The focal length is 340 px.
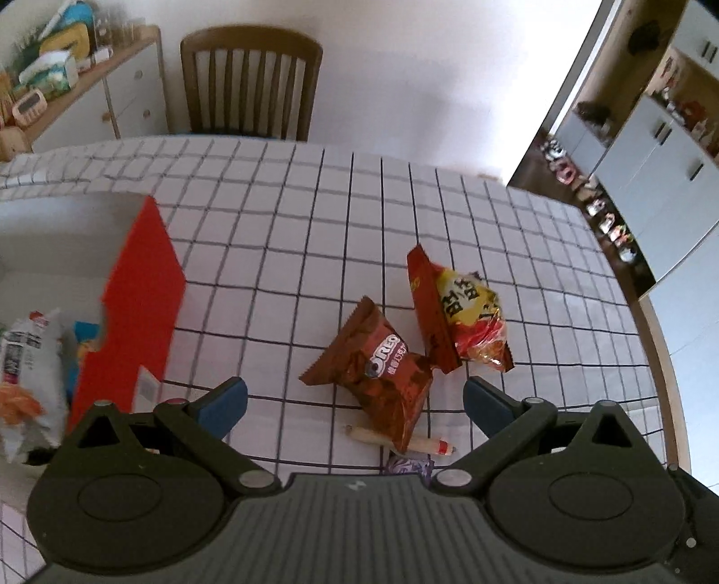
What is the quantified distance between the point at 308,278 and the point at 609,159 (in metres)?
2.411

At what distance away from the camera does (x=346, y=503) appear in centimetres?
5.1

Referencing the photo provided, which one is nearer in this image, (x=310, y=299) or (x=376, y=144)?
(x=310, y=299)

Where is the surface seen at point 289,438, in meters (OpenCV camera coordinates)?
(-0.047, 0.099, 0.221)

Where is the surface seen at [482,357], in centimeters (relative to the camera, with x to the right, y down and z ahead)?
(10.1, 4.7, 25.3)

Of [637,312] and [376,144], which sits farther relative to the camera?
[637,312]

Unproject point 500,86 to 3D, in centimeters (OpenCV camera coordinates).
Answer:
(44.4, -65.4, 81.3)

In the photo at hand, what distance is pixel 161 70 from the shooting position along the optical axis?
70.8cm

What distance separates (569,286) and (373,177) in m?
0.274

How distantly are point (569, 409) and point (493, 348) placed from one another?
0.122 metres

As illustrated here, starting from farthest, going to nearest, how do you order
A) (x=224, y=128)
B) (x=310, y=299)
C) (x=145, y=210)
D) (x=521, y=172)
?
(x=521, y=172) → (x=224, y=128) → (x=310, y=299) → (x=145, y=210)

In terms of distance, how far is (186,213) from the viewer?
0.308 meters

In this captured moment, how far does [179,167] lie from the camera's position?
34.2 centimetres

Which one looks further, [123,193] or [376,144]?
[376,144]

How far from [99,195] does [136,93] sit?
30.33 inches

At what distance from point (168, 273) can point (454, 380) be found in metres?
0.243

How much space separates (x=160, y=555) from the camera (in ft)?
0.110

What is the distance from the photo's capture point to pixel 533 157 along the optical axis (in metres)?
2.082

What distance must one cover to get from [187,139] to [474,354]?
426 millimetres

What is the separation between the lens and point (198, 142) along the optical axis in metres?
0.372

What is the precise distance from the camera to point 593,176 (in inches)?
72.30

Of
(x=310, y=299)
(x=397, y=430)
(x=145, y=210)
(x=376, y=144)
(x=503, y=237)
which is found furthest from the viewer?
(x=376, y=144)

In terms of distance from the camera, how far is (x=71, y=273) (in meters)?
0.243
